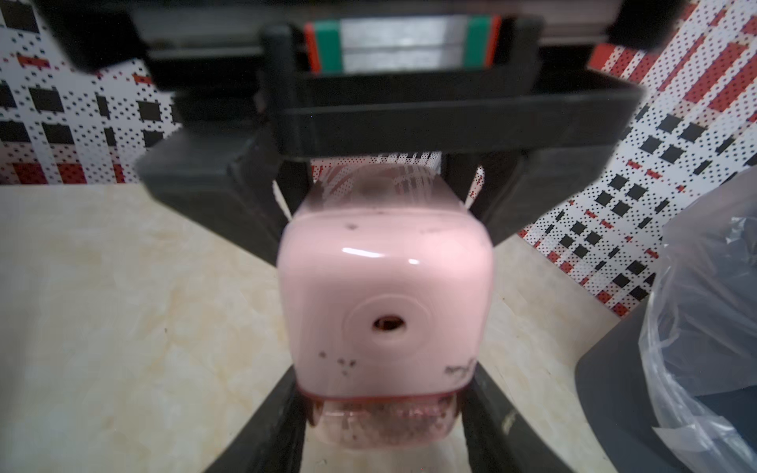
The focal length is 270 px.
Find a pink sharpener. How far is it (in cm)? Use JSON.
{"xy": [385, 287], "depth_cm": 5.8}
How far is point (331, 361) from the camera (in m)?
0.07
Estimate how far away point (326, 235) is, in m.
0.06
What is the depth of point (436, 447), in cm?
21.4
